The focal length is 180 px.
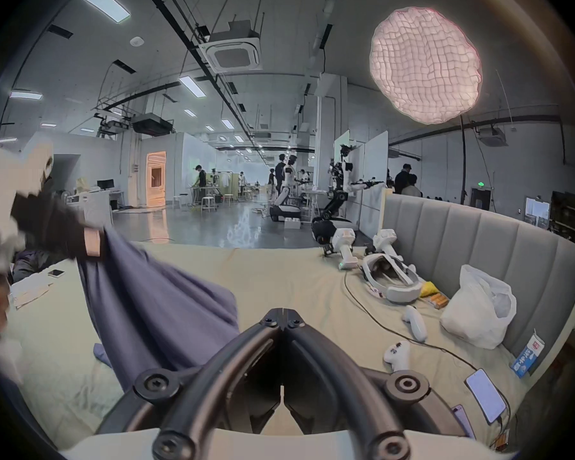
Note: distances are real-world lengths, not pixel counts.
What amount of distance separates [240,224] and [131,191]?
547.8cm

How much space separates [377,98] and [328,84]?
3.466m

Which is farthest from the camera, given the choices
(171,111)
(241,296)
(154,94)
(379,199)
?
(171,111)

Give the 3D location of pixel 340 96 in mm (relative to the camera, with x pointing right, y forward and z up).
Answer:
(1860, 5016, 4592)

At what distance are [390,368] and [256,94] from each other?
797.5cm

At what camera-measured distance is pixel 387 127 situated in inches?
235.05

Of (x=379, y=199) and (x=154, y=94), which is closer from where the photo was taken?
(x=379, y=199)

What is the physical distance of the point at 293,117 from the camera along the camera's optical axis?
6818 millimetres

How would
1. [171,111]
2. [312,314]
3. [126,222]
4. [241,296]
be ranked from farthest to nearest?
[171,111], [126,222], [241,296], [312,314]

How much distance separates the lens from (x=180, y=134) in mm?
5554

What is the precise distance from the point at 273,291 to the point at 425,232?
0.692 meters

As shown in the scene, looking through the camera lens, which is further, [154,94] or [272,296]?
[154,94]

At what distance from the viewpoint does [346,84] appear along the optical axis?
4838 mm

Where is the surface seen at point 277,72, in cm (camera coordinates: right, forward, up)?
(-30.3, 464.3, 532.0)

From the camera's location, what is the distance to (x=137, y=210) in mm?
4982

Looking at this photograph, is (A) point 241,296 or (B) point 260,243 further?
(B) point 260,243

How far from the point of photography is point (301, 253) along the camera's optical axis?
0.977m

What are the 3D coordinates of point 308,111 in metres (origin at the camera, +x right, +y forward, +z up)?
(0.826, 6.116, 4.625)

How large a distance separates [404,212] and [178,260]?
1157 mm

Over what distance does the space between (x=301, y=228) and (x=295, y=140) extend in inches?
196.70

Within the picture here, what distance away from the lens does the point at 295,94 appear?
19.055ft

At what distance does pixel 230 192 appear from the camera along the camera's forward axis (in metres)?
6.499

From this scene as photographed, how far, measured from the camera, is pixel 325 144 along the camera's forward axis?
5470 mm
